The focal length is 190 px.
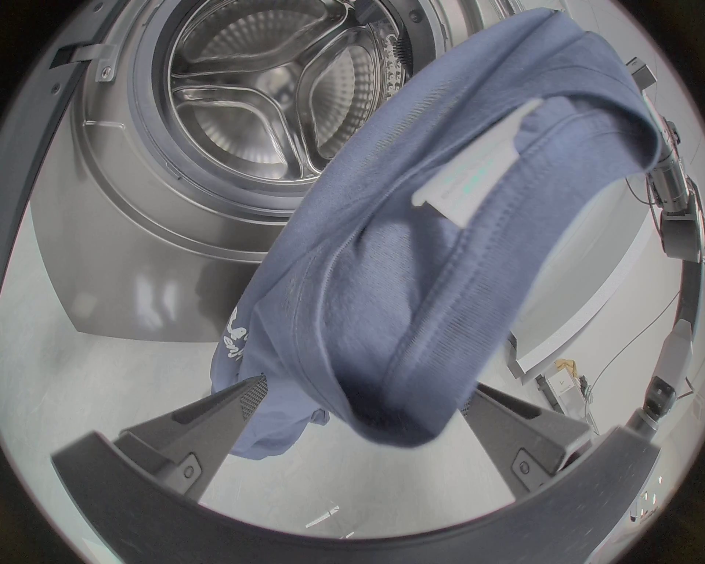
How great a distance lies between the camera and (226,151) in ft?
0.996

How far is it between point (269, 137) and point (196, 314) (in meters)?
0.394

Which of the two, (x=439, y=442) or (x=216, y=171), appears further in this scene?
(x=439, y=442)

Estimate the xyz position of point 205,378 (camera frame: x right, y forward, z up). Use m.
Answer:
(-0.266, 0.271, -0.176)

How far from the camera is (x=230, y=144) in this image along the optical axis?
305mm

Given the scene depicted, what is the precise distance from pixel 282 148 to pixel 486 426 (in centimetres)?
54.3

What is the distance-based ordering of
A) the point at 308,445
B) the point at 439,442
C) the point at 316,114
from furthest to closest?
the point at 439,442, the point at 316,114, the point at 308,445

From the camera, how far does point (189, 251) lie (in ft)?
0.581

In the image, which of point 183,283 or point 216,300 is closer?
point 183,283

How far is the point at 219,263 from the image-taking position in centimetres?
20.9

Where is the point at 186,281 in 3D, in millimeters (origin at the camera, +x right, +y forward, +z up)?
(-215, 200, 1)

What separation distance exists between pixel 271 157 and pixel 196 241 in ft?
1.048

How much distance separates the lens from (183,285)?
20.2 centimetres

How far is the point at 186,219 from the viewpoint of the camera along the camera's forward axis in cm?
15.6

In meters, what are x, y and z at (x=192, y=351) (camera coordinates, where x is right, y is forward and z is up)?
(-0.301, 0.283, -0.132)

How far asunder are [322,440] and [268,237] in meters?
0.385

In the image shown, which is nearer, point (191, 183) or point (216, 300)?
point (191, 183)

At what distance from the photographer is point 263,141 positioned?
1.133 ft

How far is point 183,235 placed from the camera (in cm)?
16.5

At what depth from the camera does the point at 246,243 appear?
0.214 meters

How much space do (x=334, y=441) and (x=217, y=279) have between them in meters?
0.374

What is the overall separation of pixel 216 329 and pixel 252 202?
0.243m

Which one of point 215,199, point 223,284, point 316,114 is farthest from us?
point 316,114
